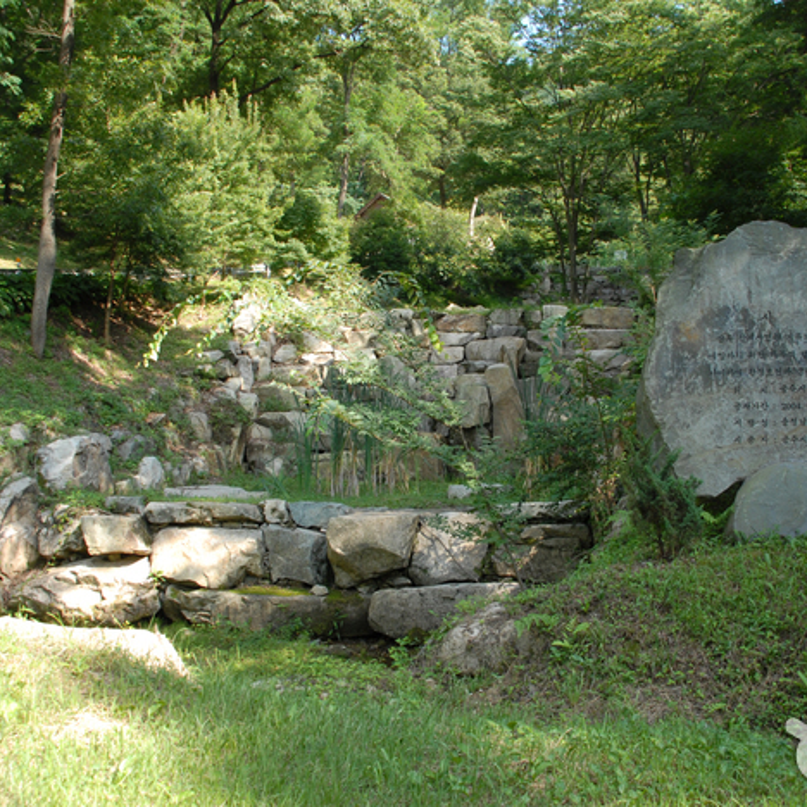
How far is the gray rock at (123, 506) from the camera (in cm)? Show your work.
Opposite edges: (104, 504), (145, 505)
Real span ≈ 33.7 cm
Span in pixels = √((145 − 104)² + (505 − 504)²) = 41 px
Focal length ≈ 750 px
Distance = focal length × real span / span in pixels = 750 × 33.7 / 41 = 616.5 cm
